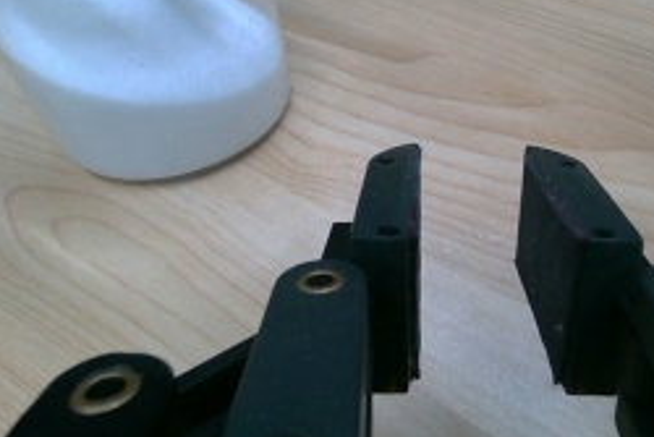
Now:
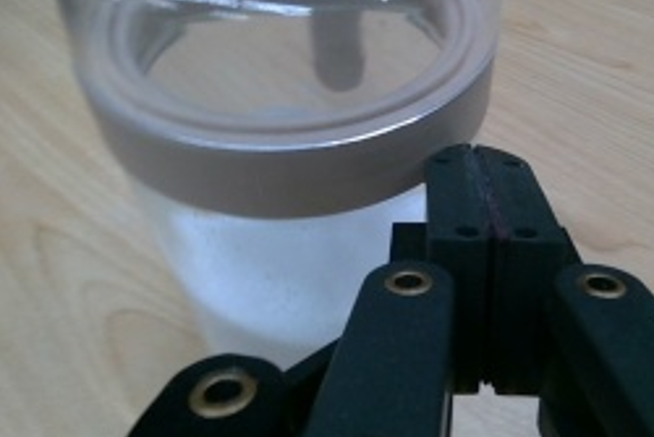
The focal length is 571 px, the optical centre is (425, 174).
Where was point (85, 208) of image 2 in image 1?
out of view
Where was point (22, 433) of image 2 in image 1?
out of view
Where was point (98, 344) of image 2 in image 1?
out of view
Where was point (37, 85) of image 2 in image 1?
out of view
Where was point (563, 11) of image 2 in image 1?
out of view
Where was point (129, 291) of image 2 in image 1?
out of view
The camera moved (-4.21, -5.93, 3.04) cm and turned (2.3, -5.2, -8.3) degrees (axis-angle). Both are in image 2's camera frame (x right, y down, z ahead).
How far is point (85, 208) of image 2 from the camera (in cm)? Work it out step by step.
Same point in image 1: out of view, so can't triangulate
Depth by eye ≈ 19.0 cm
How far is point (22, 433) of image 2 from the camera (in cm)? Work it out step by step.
Same point in image 1: out of view, so can't triangulate
Depth by eye ≈ 14.0 cm
